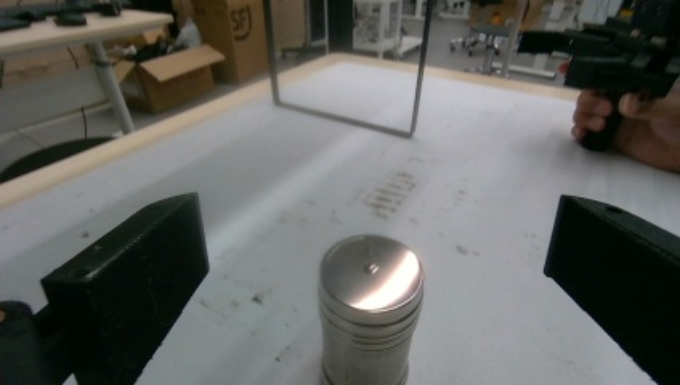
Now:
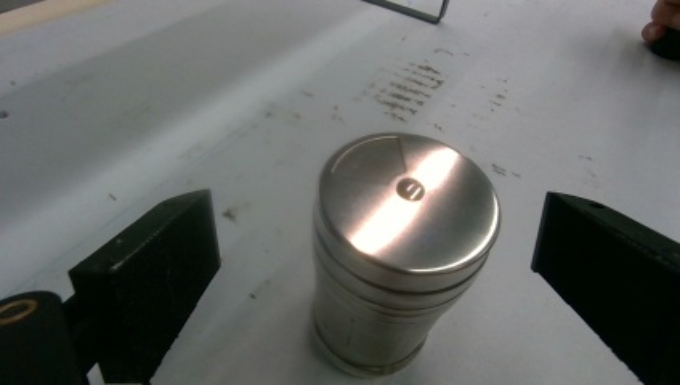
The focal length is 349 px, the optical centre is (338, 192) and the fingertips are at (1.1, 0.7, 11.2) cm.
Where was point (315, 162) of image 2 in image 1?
[317, 255]
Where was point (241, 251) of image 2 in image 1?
[267, 326]
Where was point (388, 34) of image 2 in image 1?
[372, 149]
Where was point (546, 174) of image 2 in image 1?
[499, 250]
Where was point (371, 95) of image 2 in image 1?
[360, 199]
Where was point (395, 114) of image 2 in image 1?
[379, 213]
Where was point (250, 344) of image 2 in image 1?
out of view
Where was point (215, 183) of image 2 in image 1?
[245, 276]
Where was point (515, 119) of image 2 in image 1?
[474, 209]
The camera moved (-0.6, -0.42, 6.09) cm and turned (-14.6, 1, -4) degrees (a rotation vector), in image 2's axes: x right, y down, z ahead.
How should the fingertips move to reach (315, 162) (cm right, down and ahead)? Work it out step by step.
Match in image 1: (317, 255)
Lens distortion: small
Without the rotation = (317, 255) rotated by (14.6, -1, 4) degrees = (310, 164)
Disparity in x = 310 − 315 = -5 px, too small to triangulate
Depth ≈ 18.6 cm
Right of the camera = (x − centre x) × depth / focal length = (315 − 338) × 18.6 / 349 = -1.2 cm
Down from the camera = (y − centre y) × depth / focal length = (162 − 192) × 18.6 / 349 = -1.6 cm
Offset = (right, down, depth) − fingertips = (-1.2, -1.6, 18.6) − (1.1, 0.7, 11.2) = (-2.3, -2.3, 7.4) cm
Is that point where the fingertips would close? no
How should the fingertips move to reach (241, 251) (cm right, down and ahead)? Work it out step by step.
Match in image 1: (267, 326)
Lens distortion: small
Without the rotation = (267, 326) rotated by (14.6, -1, 4) degrees = (259, 226)
Disparity in y = 226 − 251 = -25 px
Pixels from centre = 226 − 192 = 34 px
Depth = (focal length × move down − pixels from centre × move ahead) / disparity = (349 × (-0.42) − 34 × 6.09) / (-25) = (-146.58 − 207.06) / (-25) = -353.64 / (-25) = 14.1 cm
Right of the camera = (x − centre x) × depth / focal length = (241 − 338) × 14.1 / 349 = -3.9 cm
Down from the camera = (y − centre y) × depth / focal length = (251 − 192) × 14.1 / 349 = 2.4 cm
Offset = (right, down, depth) − fingertips = (-3.9, 2.4, 14.1) − (1.1, 0.7, 11.2) = (-5.0, 1.7, 2.9) cm
Is that point where the fingertips would close? no
